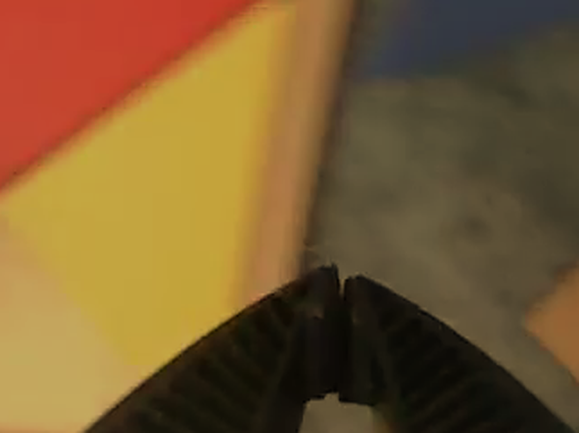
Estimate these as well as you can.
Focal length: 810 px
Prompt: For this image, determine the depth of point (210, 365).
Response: 105 mm

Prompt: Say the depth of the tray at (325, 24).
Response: 152 mm

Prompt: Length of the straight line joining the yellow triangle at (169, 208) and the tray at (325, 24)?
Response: 47 mm

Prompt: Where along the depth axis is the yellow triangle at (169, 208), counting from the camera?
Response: 163 mm

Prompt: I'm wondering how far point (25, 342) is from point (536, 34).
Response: 123 mm

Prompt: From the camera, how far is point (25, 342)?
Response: 179 mm

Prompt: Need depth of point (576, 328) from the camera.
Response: 165 mm

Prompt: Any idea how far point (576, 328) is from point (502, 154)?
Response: 40 mm

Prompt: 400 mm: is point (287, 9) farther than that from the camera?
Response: No

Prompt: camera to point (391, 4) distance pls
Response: 158 mm

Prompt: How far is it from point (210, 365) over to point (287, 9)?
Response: 75 mm

